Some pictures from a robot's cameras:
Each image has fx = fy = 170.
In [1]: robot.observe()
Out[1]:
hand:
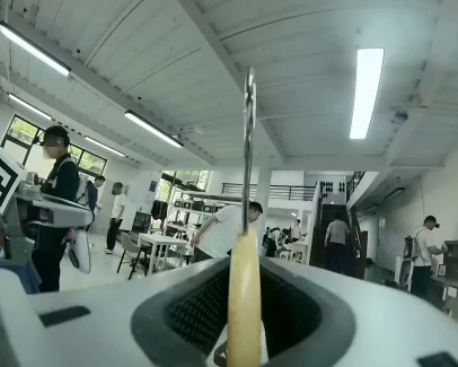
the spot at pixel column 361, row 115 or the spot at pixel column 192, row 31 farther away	The spot at pixel column 361, row 115.
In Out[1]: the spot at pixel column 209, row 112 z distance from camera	2.4 meters.
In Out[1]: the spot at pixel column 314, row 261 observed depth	4.1 meters.
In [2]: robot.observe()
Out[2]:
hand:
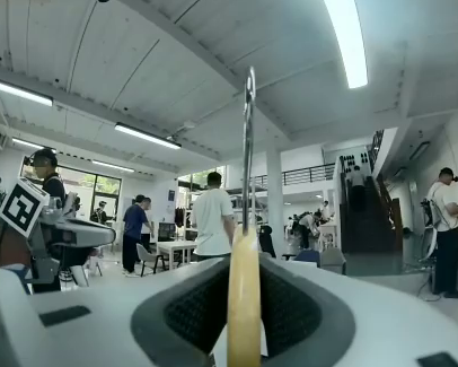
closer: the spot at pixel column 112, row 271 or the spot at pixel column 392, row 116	The spot at pixel column 392, row 116.
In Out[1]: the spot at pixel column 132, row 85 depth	2.1 meters.
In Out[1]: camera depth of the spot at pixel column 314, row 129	2.3 meters.
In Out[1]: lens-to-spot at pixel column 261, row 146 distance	3.2 meters.
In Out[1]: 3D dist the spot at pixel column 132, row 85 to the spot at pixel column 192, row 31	1.4 meters.
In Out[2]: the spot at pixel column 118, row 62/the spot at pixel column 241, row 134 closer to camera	The spot at pixel column 118, row 62.
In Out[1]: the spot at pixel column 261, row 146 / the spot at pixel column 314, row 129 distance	1.1 meters.
